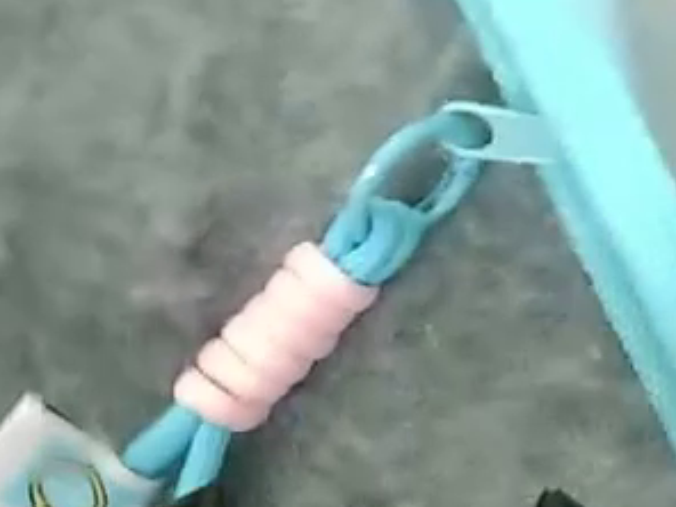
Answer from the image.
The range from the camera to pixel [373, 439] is 17.1cm.
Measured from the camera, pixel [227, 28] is 17.0cm away.
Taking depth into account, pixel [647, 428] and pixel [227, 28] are 9.3cm apart.
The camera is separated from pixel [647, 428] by 16.5cm.
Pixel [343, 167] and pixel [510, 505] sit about 6.2cm from each other.
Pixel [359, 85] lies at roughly 16.7cm from the camera.
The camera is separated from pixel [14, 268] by 17.7cm.
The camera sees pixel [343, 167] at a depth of 16.8cm.
